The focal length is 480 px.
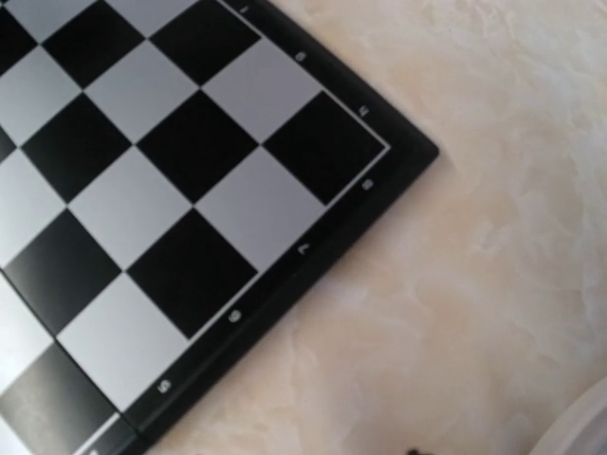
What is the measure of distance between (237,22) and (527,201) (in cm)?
13.6

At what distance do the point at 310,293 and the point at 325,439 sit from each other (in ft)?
0.170

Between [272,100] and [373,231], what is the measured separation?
60mm

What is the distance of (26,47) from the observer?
17.1cm

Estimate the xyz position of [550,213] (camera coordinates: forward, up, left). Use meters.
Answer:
(0.185, 0.006, -0.103)

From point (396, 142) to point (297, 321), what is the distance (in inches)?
2.88

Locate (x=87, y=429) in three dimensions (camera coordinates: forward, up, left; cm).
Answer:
(14.1, -6.5, 6.7)

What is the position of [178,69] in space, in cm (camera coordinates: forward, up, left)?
(17.2, 5.9, 4.5)

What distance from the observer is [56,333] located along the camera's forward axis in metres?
0.147

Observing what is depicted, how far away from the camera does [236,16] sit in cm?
17.9

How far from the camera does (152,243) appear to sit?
0.156m

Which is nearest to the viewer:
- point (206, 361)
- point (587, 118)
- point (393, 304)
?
point (206, 361)

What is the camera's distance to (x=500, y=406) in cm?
16.6

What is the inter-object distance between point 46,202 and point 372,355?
0.415 ft

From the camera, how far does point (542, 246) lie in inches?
7.14

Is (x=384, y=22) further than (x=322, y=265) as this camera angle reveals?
Yes

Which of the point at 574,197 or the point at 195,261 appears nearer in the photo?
the point at 195,261

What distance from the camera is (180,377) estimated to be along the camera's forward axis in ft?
0.481

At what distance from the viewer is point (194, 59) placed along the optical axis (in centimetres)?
17.4

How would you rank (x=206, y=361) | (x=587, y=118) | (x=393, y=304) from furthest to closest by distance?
1. (x=587, y=118)
2. (x=393, y=304)
3. (x=206, y=361)

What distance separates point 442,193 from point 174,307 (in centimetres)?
10.9

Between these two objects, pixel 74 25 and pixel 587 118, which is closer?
pixel 74 25

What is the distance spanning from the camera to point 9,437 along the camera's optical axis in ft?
0.451
